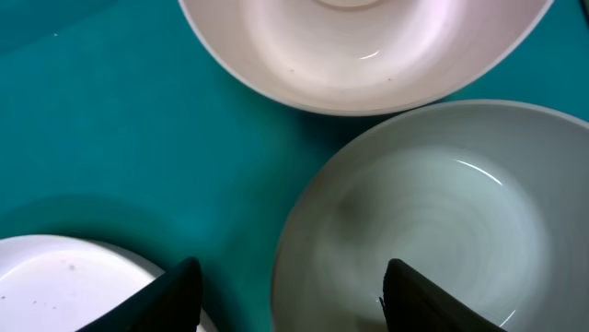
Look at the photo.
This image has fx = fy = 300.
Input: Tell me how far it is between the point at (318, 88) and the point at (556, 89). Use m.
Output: It's about 0.106 m.
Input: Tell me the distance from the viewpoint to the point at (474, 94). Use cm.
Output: I'd say 13.5 cm.
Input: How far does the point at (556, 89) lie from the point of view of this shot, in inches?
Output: Somewhere near 5.2 in.
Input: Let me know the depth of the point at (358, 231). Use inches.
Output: Around 5.4 in.
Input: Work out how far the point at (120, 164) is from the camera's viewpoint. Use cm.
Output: The camera is 15.5 cm from the point at (120, 164).
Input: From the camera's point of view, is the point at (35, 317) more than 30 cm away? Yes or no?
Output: no
